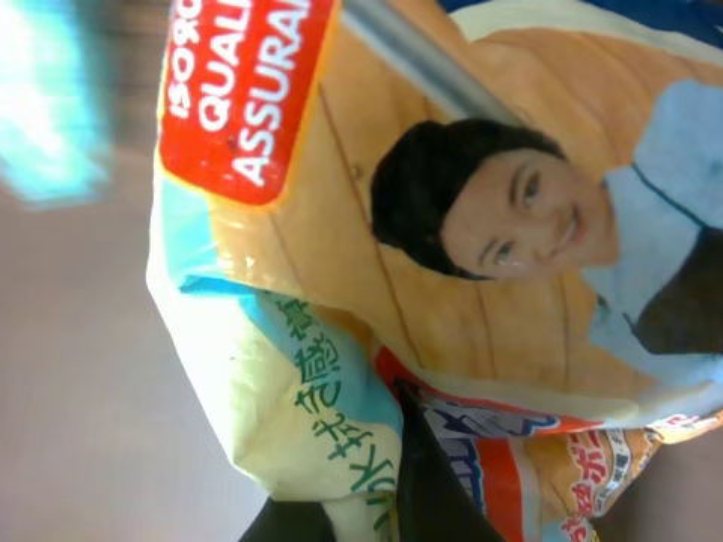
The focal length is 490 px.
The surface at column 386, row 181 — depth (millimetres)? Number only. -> 70
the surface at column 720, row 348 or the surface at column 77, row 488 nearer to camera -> surface at column 720, row 348
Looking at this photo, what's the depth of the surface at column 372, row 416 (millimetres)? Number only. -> 75
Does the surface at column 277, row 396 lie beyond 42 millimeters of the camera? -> yes
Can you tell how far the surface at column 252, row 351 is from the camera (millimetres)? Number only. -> 73
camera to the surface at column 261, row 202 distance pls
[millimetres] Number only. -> 70
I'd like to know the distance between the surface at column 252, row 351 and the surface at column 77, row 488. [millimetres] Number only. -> 215
